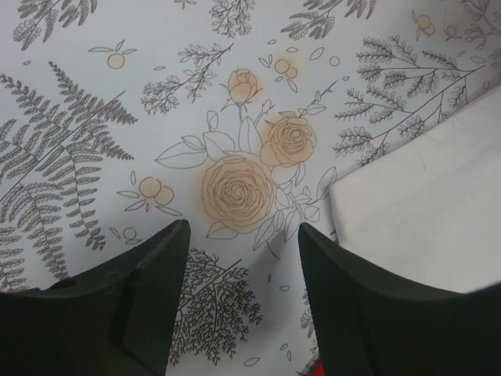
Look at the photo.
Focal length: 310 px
1. Along the approach axis, how far is the white cloth near [418, 211] ahead of the jaws?
[A] 0.024 meters [B] 0.011 meters
A
2. How far do I shift left or right to line up with the white cloth near [418, 211]?
[A] left by 0.103 meters [B] right by 0.103 meters
B
